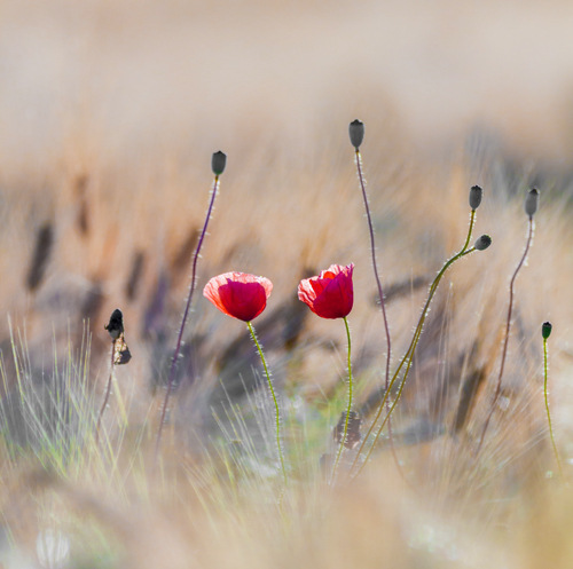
Operator: How much is the distance from the green flower stem seen at <409, 352> to the hairy stem seen at <186, 315> in millimetres?
Robot: Around 152 mm, point to point.
Operator: How much is the distance from point <144, 433> to point <565, 474> in millimetres?
Robot: Around 281 mm, point to point.
Operator: How much is the distance from point <97, 326> to point <203, 117> in millimetres?
Robot: Around 221 mm, point to point.
Operator: From the camera's viewpoint, is point <203, 117> closer in than point <144, 433>? Yes or no?
Robot: no
